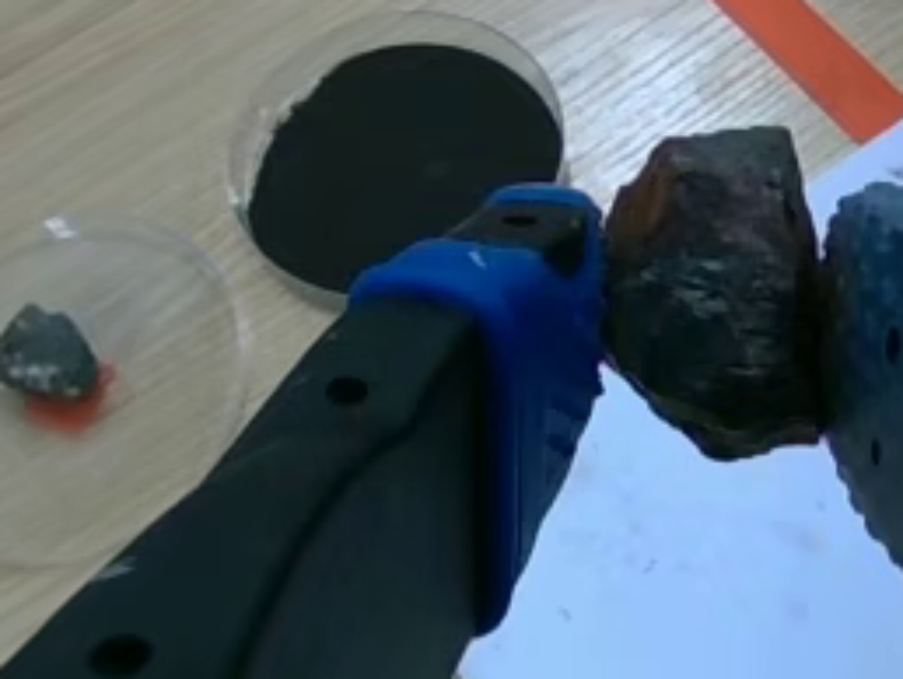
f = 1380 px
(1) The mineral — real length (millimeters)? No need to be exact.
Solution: 34 millimeters
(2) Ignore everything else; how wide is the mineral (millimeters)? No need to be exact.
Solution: 22 millimeters
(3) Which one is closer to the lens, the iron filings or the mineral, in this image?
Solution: the mineral
